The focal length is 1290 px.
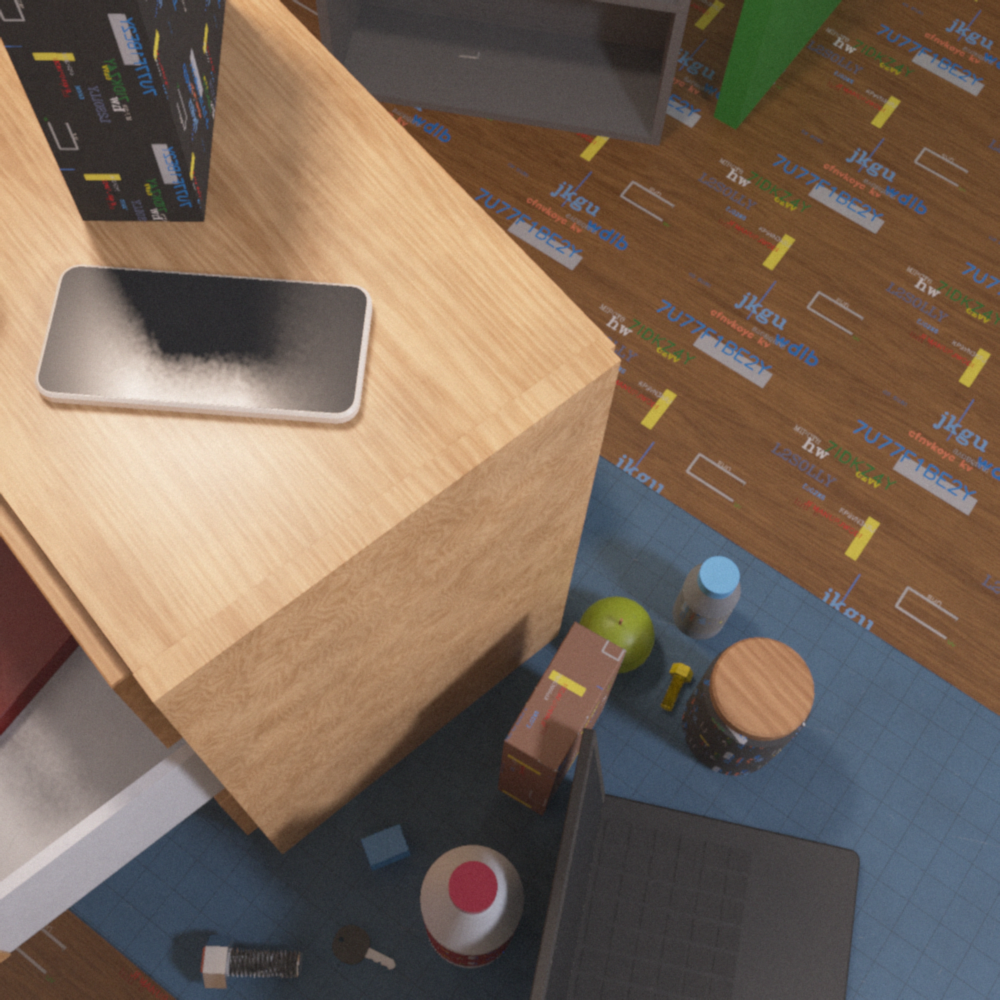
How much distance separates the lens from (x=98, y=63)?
561 mm

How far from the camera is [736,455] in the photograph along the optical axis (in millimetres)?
2057

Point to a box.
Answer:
(558, 717)

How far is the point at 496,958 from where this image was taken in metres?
0.95

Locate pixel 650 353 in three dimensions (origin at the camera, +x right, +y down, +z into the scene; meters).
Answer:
(0.248, -0.241, 2.128)

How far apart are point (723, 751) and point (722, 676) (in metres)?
0.07

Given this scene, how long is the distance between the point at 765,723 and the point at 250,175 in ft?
1.66

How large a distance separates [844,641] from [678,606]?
144 mm

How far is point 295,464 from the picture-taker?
0.61 m

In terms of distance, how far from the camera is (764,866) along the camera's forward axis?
973mm

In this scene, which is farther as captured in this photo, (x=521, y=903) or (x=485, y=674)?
(x=485, y=674)

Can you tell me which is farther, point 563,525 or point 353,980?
point 353,980

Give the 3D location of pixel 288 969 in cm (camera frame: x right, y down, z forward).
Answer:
(-15.1, 33.5, 92.4)

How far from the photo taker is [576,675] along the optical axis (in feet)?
2.85

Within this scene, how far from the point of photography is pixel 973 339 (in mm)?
2156

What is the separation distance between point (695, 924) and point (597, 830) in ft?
0.32

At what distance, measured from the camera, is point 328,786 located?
912 millimetres

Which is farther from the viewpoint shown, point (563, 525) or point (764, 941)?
point (764, 941)

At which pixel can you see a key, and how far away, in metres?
(356,947), 0.950 metres
